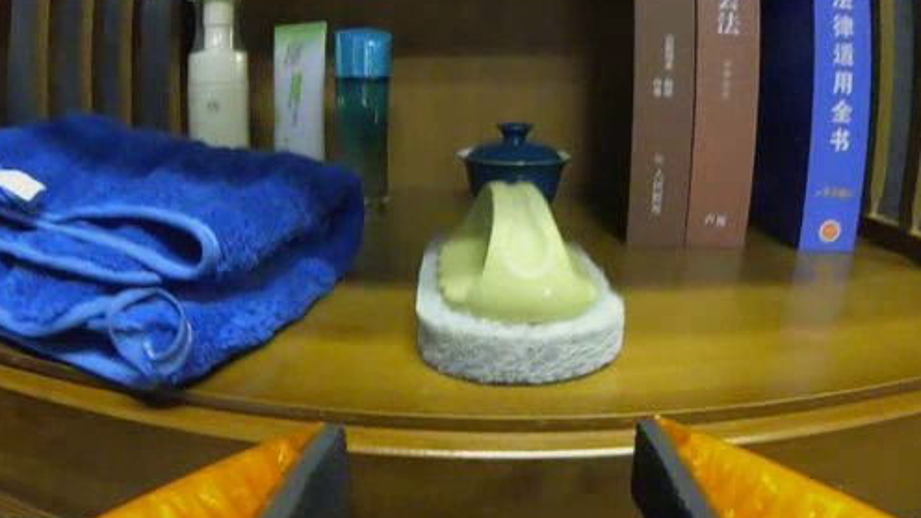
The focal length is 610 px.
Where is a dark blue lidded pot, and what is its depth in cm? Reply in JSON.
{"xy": [515, 158], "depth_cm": 38.5}
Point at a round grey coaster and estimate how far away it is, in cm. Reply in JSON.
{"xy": [520, 344], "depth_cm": 18.1}
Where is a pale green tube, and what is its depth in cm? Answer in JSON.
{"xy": [299, 88], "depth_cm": 39.5}
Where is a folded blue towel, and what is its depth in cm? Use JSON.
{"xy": [130, 242], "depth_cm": 18.4}
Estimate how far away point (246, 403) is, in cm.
16.5
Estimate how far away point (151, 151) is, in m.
0.264
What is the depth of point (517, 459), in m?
0.154
